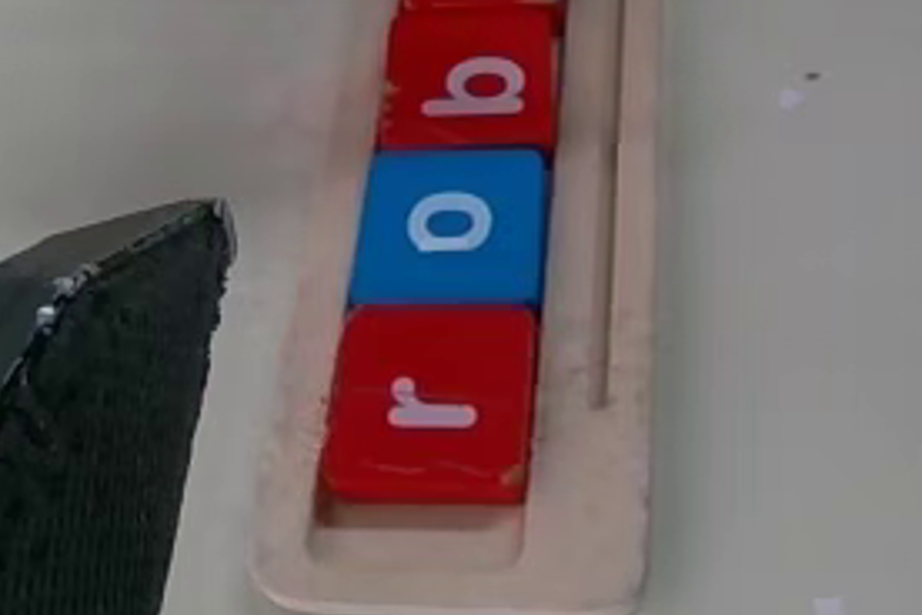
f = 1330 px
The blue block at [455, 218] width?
around 3.0 centimetres
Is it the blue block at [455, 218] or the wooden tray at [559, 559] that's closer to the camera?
the wooden tray
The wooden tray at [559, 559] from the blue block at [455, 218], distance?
around 5.8 centimetres
